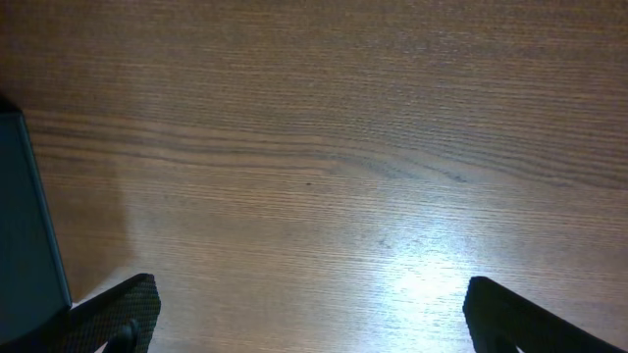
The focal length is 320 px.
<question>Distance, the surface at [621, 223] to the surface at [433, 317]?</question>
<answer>159 mm</answer>
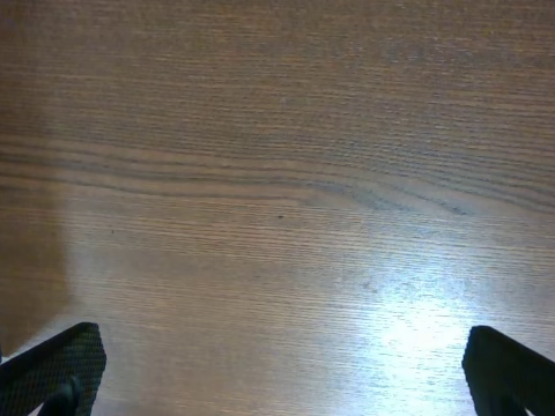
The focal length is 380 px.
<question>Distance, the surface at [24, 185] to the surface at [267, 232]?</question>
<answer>162 mm</answer>
